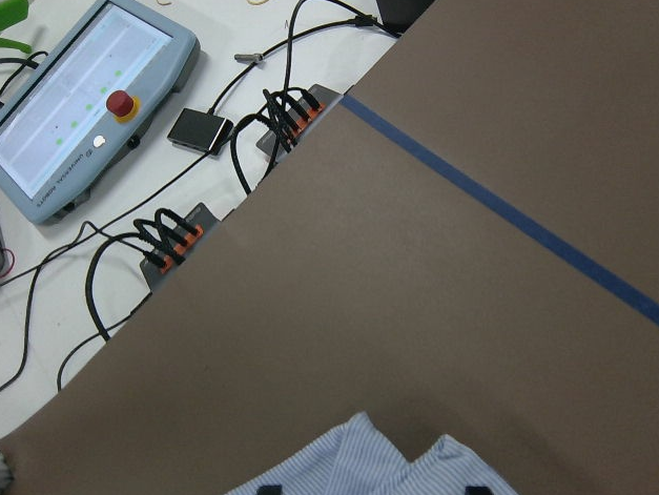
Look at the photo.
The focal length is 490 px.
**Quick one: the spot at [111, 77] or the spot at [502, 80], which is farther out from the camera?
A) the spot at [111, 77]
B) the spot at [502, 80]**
A

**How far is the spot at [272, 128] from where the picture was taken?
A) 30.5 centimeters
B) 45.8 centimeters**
B

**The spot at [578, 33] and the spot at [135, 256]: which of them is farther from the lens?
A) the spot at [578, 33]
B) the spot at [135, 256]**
B

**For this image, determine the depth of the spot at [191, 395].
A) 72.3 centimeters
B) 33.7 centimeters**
B

